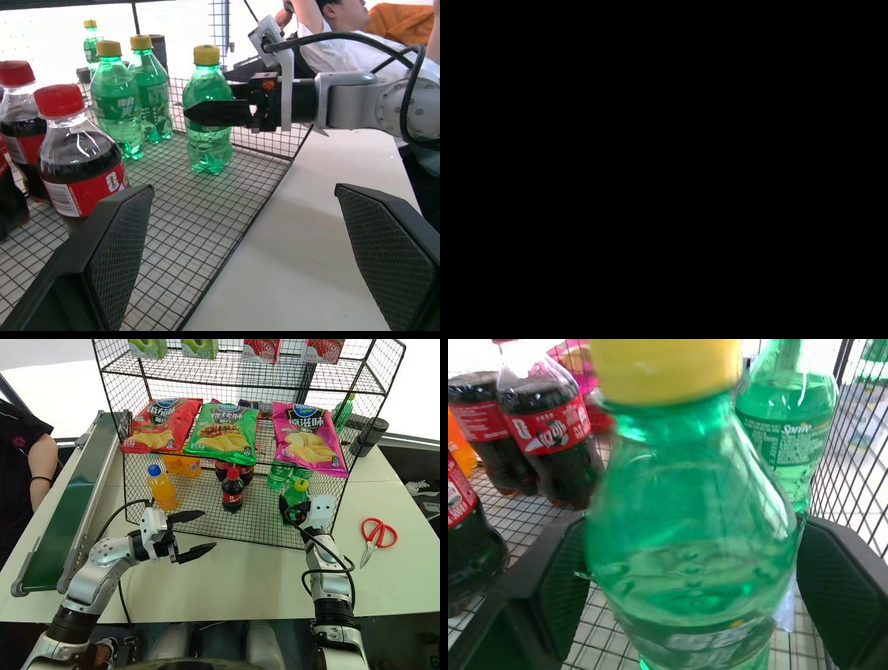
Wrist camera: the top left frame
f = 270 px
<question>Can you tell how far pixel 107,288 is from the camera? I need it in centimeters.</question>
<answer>6.4 cm</answer>
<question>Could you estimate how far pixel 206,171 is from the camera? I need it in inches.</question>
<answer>14.7 in</answer>
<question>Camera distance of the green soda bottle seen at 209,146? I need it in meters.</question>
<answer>0.340 m</answer>
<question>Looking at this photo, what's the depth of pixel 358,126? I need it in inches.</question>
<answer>10.5 in</answer>
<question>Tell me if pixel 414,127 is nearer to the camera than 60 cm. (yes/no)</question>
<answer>yes</answer>
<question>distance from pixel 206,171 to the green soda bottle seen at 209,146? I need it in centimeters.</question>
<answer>4.7 cm</answer>
